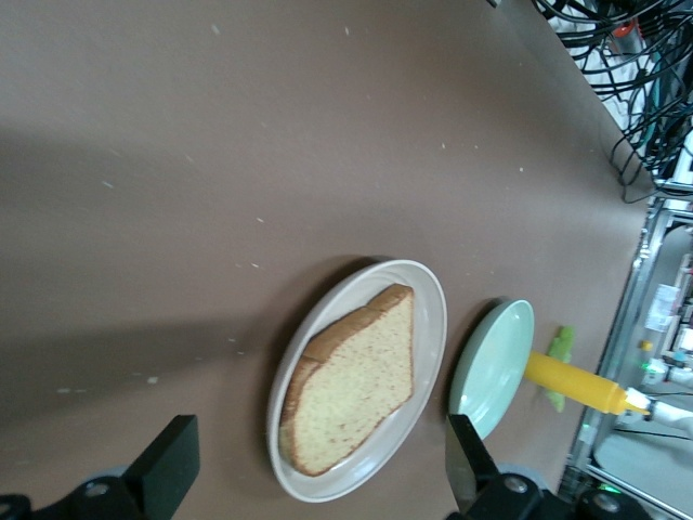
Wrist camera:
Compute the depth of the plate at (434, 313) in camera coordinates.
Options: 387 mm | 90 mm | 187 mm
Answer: 387 mm
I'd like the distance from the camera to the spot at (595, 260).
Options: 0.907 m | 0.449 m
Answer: 0.907 m
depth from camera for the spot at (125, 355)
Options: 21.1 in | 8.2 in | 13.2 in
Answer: 8.2 in
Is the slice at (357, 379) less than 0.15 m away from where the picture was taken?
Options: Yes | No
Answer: No
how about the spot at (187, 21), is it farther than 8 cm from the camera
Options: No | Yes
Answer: Yes
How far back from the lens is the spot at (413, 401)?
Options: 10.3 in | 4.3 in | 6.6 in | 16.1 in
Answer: 16.1 in
